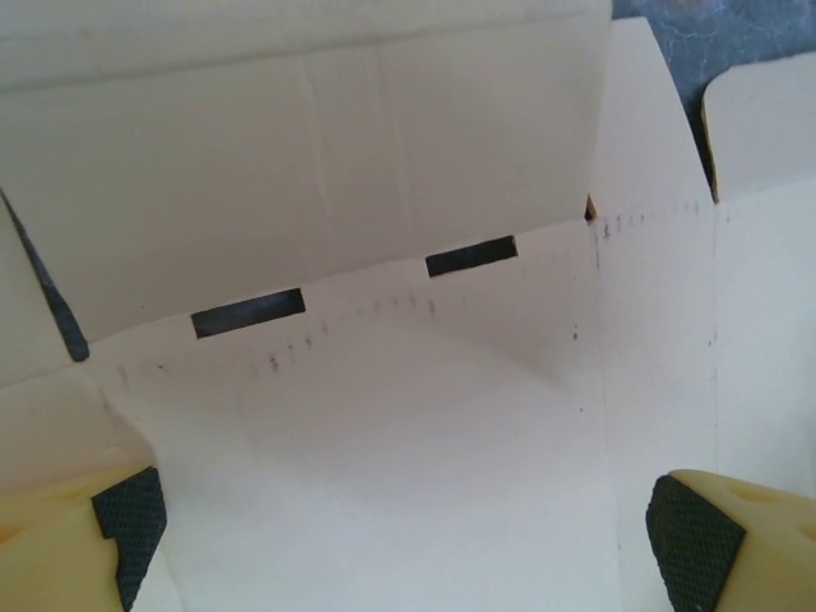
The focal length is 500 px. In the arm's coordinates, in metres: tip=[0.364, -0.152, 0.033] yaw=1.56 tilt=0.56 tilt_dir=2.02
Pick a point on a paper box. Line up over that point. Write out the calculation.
Paper box: pixel (383, 421)
Spot straight below the gripper: (361, 444)
Gap right in the picture ~ 0.005 m
Gap up in the picture ~ 0.004 m
Picture right, in the arm's axes = (cos(yaw), sin(yaw)) = (cos(1.56), sin(1.56)) = (0.011, 1.000)
Picture up, in the arm's axes = (-sin(yaw), cos(yaw)) = (-1.000, 0.011)
Move = gap right * picture right + gap up * picture up = 0.005 * (0.011, 1.000) + 0.004 * (-1.000, 0.011) = (-0.004, 0.005) m
Target = tip + move = (0.364, -0.152) + (-0.004, 0.005) = (0.360, -0.147) m
Distance to move = sqrt((-0.004)**2 + 0.005**2) = 0.006 m
Lined up before the move (within 0.02 m)? 0.006 < 0.02, so yes
